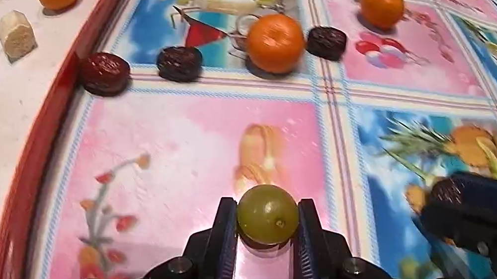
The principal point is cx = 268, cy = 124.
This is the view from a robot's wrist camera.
xyz of the green grape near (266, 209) relative to the camera, in inches, axes x right, y down, z forward.

(0.0, 1.2, 4.3)

